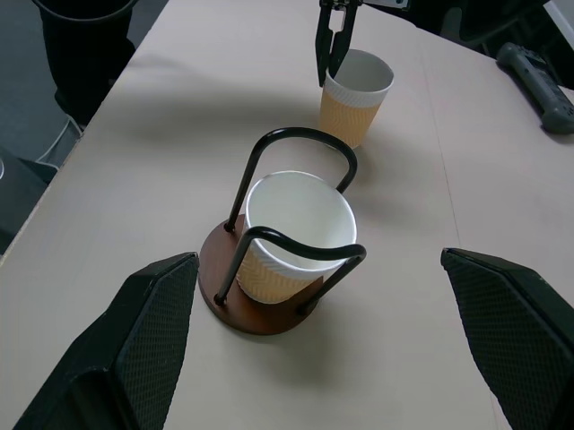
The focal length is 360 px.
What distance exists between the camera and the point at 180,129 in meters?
0.36

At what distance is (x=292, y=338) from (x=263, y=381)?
3.8 centimetres

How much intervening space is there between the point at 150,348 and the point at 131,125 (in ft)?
1.04

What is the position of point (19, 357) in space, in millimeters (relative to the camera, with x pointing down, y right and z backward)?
(86, -159, -211)

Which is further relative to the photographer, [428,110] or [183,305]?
[428,110]

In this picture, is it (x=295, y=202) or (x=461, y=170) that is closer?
(x=295, y=202)

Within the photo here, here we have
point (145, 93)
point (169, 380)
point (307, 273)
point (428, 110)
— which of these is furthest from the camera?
point (428, 110)

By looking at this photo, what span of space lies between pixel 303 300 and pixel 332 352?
45 mm

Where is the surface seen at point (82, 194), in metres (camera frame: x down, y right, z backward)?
(-0.016, -0.158, -0.279)

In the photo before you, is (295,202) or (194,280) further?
(295,202)

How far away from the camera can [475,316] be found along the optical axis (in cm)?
8.7

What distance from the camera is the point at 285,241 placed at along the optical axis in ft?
0.58

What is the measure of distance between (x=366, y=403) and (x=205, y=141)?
0.894 feet

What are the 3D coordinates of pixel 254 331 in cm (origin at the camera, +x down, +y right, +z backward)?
(8.5, -2.1, -25.8)

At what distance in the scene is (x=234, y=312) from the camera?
26.0cm

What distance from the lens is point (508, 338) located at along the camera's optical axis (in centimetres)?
7.4

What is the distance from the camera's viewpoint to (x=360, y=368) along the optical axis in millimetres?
272

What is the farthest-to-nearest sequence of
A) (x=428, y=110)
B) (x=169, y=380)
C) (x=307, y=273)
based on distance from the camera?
(x=428, y=110) > (x=307, y=273) > (x=169, y=380)

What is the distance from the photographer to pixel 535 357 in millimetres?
66

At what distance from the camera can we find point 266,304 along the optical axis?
0.882 ft

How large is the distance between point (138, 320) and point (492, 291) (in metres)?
0.08

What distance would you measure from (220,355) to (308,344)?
67 millimetres

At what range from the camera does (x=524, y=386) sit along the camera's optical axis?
0.226 feet
